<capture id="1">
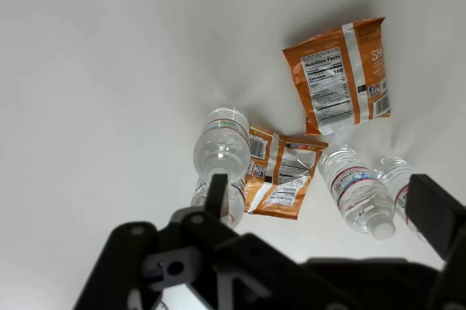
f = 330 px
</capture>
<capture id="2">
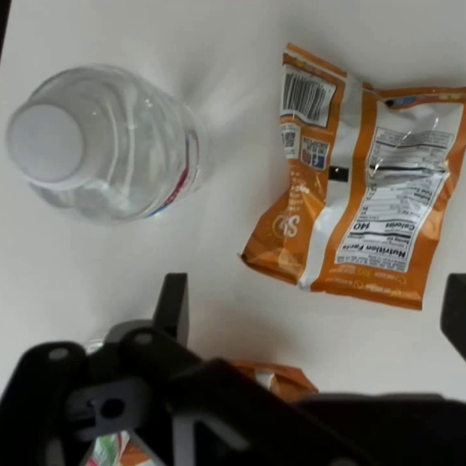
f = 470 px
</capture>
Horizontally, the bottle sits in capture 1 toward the right.
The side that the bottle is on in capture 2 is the left.
